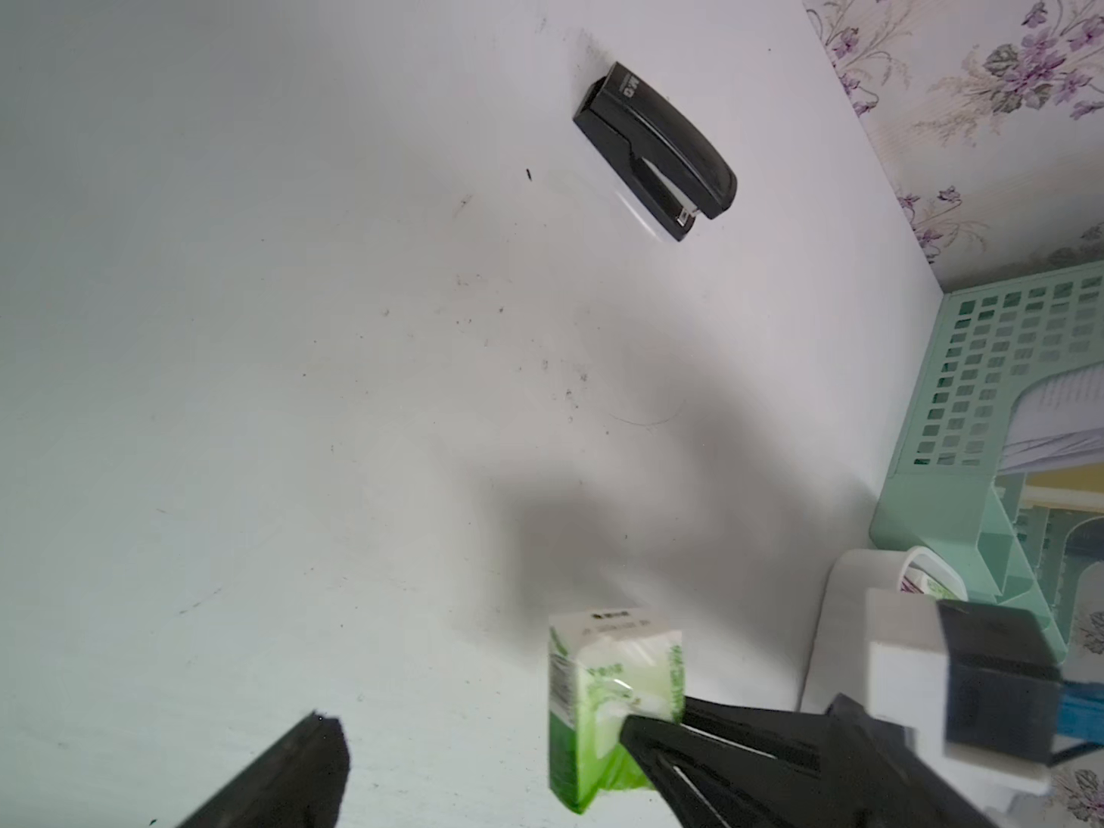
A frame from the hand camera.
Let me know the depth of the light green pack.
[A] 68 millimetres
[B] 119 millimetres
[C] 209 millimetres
C

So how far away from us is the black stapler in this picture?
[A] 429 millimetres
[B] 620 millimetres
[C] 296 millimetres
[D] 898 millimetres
C

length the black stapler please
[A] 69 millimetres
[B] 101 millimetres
B

